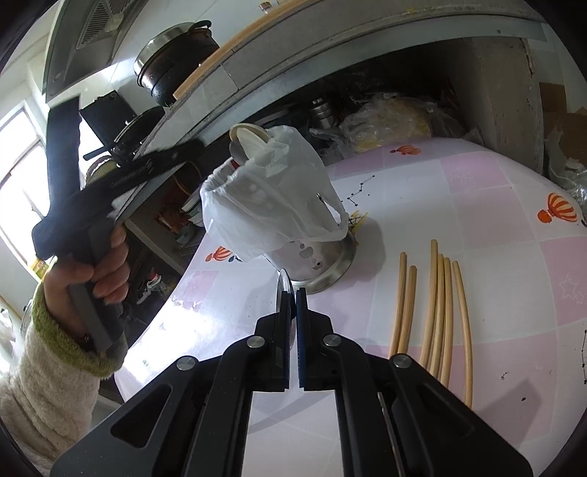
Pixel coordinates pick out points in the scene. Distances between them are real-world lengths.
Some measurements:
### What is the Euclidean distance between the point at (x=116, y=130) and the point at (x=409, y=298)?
1500 millimeters

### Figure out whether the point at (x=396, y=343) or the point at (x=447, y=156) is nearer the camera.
the point at (x=396, y=343)

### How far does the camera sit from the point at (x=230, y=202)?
192 millimeters

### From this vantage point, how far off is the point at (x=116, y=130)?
888 millimeters

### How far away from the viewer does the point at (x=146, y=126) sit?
701 millimeters

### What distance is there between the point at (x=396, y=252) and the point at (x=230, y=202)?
188 millimeters

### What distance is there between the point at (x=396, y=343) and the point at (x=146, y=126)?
1038 millimeters

